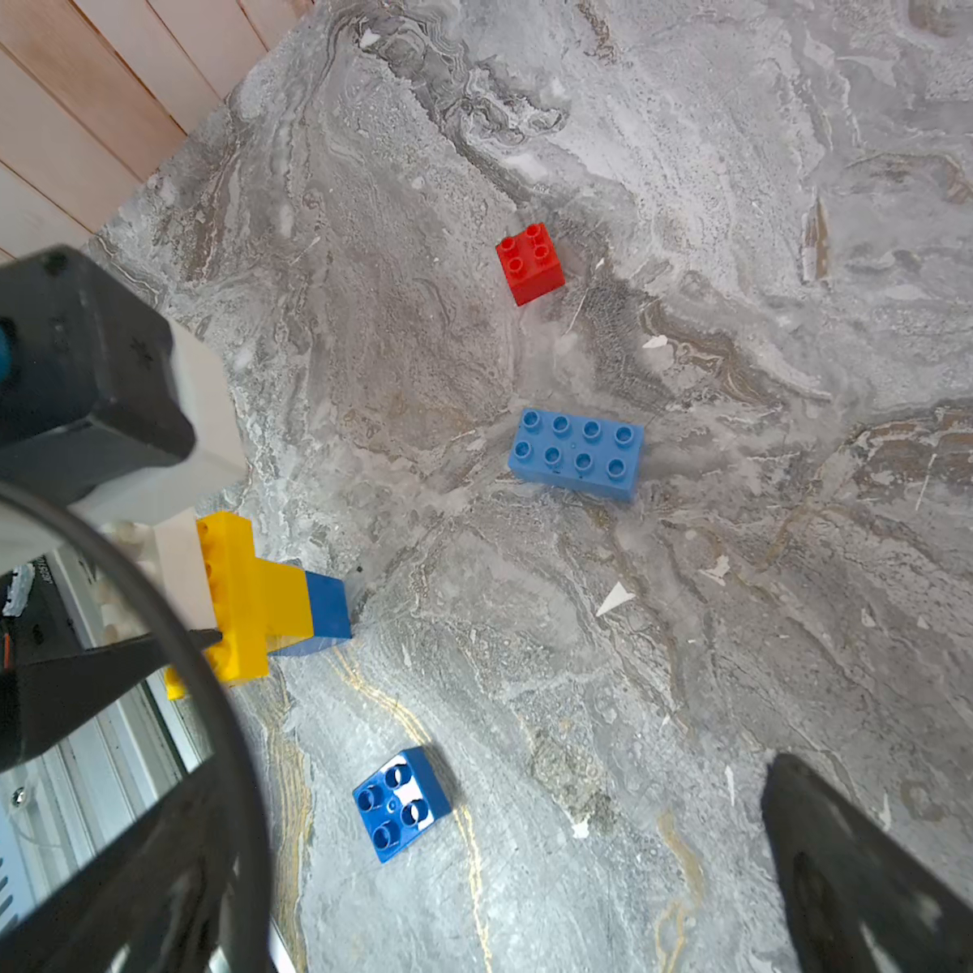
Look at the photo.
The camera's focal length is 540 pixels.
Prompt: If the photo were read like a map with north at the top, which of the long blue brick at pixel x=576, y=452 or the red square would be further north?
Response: The red square

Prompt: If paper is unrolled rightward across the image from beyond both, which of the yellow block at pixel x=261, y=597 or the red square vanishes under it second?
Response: The red square

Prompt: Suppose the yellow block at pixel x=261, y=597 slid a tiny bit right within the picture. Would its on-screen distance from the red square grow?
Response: No

